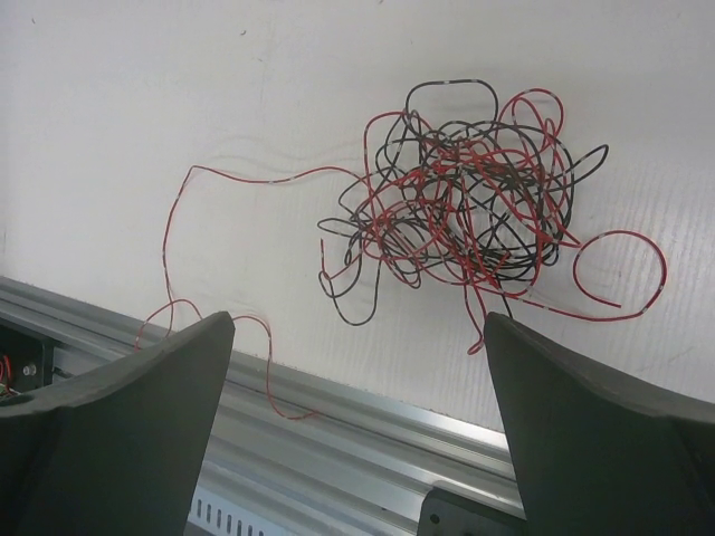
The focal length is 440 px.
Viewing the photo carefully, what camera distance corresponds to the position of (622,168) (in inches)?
9.25

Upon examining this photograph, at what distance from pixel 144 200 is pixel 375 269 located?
232 millimetres

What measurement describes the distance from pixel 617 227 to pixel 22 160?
56.0cm

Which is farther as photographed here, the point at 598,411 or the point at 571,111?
the point at 571,111

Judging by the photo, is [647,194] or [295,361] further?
[295,361]

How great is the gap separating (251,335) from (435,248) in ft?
0.542

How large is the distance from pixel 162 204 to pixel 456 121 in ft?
0.856

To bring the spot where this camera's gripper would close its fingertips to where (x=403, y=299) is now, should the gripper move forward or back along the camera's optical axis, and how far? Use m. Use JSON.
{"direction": "forward", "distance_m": 0.144}

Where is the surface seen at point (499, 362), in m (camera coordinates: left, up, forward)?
(-0.043, -0.029, 0.135)

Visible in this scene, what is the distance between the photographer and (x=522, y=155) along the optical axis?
0.833ft

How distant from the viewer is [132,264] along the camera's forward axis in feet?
1.314

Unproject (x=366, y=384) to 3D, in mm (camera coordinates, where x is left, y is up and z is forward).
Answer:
(-4, -82, 309)

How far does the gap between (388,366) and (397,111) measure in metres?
0.173

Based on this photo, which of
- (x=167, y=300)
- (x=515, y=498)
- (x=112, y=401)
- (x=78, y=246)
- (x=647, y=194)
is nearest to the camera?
(x=112, y=401)

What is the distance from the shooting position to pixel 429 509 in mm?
283

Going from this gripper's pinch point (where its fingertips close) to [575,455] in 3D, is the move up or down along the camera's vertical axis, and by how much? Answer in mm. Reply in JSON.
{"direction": "down", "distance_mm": 20}

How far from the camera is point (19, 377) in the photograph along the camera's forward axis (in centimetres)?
45.9

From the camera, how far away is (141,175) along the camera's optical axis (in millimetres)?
389

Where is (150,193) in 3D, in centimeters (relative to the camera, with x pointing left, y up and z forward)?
(18.8, 6.7, 38.5)

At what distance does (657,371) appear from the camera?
9.15 inches

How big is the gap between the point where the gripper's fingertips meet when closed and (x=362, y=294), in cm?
15.6

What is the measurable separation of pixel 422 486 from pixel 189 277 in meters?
0.248

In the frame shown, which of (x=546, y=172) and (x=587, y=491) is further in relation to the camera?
(x=546, y=172)

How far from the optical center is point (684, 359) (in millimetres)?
227

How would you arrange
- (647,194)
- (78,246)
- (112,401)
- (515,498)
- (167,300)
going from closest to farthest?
(112,401) < (647,194) < (515,498) < (167,300) < (78,246)

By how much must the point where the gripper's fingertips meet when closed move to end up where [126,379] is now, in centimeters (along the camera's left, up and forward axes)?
(4.5, -0.4, -6.4)

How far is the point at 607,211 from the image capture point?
23.9 cm
